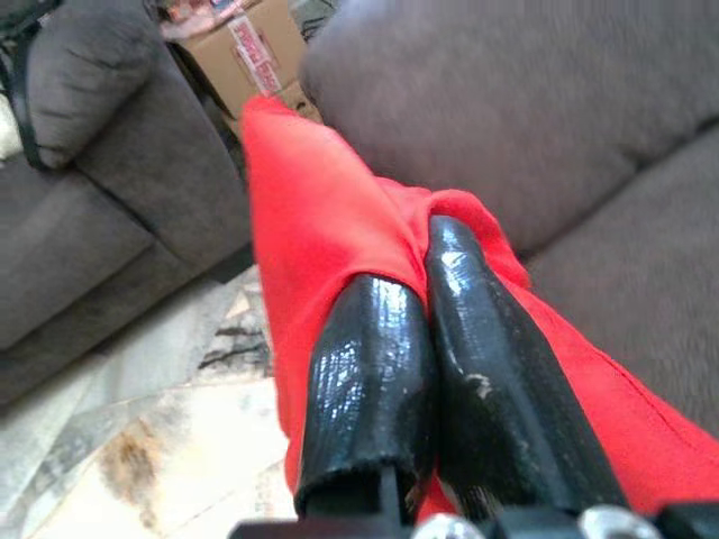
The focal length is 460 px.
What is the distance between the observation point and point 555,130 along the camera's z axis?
0.989 feet

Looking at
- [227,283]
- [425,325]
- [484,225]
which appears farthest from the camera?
[227,283]

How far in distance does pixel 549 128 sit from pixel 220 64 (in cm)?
82.5

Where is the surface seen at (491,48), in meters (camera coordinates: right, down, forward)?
(0.090, -0.147, 0.303)

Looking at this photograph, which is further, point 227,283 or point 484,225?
point 227,283

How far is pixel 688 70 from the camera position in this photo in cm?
31.0

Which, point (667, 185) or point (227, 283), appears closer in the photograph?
point (667, 185)

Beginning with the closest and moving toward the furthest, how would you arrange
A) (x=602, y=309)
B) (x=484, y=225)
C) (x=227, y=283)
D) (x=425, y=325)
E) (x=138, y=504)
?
(x=425, y=325)
(x=484, y=225)
(x=602, y=309)
(x=138, y=504)
(x=227, y=283)

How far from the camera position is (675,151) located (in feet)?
1.086

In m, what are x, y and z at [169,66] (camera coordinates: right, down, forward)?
(-0.326, -0.344, 0.774)

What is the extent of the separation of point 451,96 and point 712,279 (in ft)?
0.649

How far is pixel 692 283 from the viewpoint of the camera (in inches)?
10.87

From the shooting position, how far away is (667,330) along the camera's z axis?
0.270 meters

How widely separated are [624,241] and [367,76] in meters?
0.216

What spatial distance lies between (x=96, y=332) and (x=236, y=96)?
594mm

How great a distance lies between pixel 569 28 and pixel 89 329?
1.009 metres

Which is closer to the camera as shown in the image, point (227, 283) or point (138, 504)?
point (138, 504)

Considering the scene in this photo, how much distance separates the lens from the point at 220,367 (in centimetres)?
93.1

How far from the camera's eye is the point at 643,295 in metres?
0.287

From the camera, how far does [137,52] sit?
0.690m

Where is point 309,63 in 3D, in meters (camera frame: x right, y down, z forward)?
(-0.042, -0.173, 0.384)

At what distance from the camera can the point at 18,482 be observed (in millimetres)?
955

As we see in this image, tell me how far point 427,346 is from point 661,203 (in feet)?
1.077
